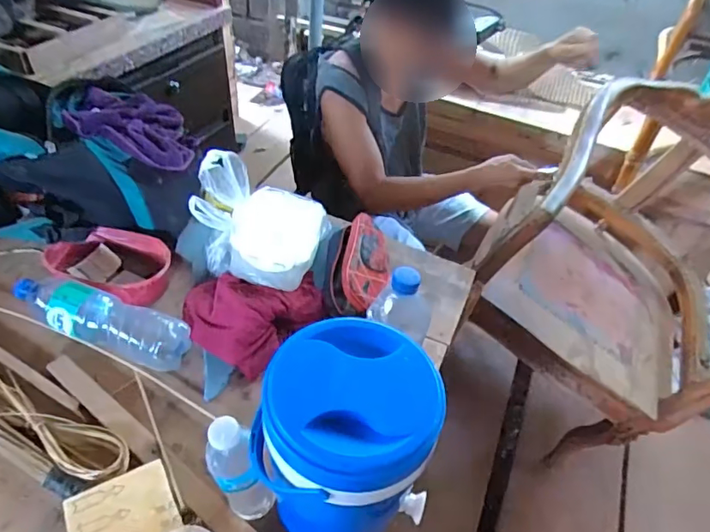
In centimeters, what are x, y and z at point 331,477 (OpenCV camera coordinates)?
(-2.1, 18.4, 45.2)

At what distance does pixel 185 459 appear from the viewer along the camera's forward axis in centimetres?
69.0

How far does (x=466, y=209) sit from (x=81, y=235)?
100.9 cm

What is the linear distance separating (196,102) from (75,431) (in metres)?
0.94

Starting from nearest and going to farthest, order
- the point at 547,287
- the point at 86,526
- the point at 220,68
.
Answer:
1. the point at 86,526
2. the point at 547,287
3. the point at 220,68

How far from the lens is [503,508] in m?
1.35

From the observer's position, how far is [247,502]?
2.056ft

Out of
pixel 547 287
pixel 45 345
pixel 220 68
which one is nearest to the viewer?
pixel 45 345

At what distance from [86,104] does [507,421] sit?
135.7 centimetres

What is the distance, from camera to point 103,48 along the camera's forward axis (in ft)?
3.65

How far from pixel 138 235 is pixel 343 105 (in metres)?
0.52

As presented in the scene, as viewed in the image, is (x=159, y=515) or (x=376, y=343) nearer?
(x=376, y=343)

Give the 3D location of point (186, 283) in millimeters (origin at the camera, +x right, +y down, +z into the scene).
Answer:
(-280, 29, 863)

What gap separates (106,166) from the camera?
2.770ft

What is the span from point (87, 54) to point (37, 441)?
2.645ft

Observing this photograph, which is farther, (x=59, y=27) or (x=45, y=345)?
(x=59, y=27)

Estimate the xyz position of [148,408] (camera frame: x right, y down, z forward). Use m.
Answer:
(-0.280, 0.193, 0.706)

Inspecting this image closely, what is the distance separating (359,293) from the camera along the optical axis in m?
0.82

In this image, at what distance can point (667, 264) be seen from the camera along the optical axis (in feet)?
4.51

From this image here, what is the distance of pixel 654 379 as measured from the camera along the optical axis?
118.6cm

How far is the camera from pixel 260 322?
762 millimetres

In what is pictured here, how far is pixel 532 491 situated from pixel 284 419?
114.5 cm

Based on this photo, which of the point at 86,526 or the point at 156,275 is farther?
the point at 156,275
